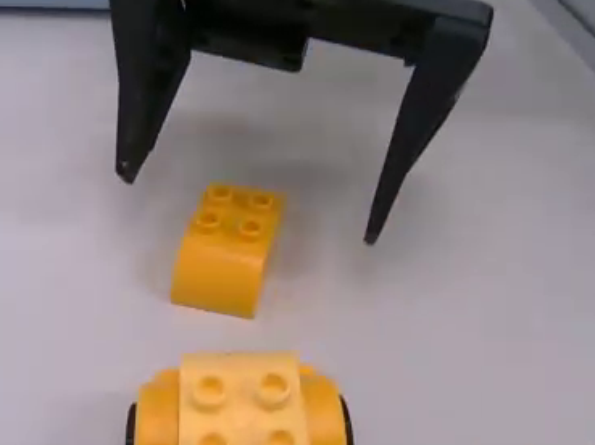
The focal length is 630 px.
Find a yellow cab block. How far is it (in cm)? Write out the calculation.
Position in the image: (233, 228)
Endpoints: (184, 237), (267, 260)
Apparent size = √((267 - 184)² + (260 - 237)²) = 86 px
Actual size ≈ 3.1 cm
Depth = focal length · actual size / apparent size = 630 · 3.1 / 86 = 22.7 cm
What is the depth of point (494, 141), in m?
0.340
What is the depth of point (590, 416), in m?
0.215
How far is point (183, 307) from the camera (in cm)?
23.5
